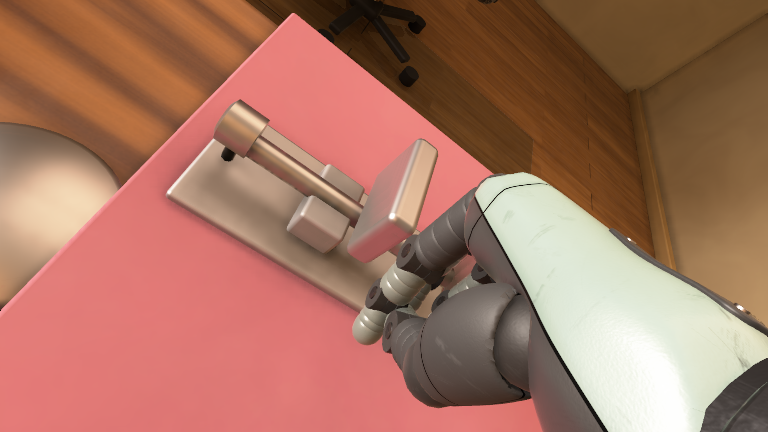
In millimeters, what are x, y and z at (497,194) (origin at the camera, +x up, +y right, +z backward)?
(6, 34, -126)

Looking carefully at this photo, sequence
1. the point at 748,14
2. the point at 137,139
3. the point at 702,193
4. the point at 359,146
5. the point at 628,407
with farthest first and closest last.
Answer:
the point at 748,14, the point at 702,193, the point at 359,146, the point at 137,139, the point at 628,407

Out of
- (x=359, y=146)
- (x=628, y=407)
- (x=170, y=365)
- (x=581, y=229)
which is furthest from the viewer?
(x=359, y=146)

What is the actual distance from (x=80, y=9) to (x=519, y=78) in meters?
2.51

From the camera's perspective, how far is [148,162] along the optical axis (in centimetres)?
24.6

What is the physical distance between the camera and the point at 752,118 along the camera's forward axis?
8.357ft

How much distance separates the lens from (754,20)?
2.98 meters

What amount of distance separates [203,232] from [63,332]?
0.08m

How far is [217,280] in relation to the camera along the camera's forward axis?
240 mm

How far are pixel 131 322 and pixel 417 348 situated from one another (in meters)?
0.16

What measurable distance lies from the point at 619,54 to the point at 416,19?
2282mm

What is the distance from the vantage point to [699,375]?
6.3 centimetres

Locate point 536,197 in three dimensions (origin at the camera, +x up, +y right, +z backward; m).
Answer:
(0.005, 0.043, -0.118)

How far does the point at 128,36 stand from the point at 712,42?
159.88 inches

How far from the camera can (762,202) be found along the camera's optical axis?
7.263ft

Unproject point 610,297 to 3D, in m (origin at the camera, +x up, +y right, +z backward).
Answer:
(-0.015, 0.042, -0.077)

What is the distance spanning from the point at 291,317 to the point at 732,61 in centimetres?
382.7

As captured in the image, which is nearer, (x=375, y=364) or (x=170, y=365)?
(x=170, y=365)

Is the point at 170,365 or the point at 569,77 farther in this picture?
the point at 569,77

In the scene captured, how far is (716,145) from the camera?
2648mm

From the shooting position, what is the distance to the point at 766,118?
97.29 inches

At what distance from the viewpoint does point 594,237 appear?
9.8 cm

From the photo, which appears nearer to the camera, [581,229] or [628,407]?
[628,407]
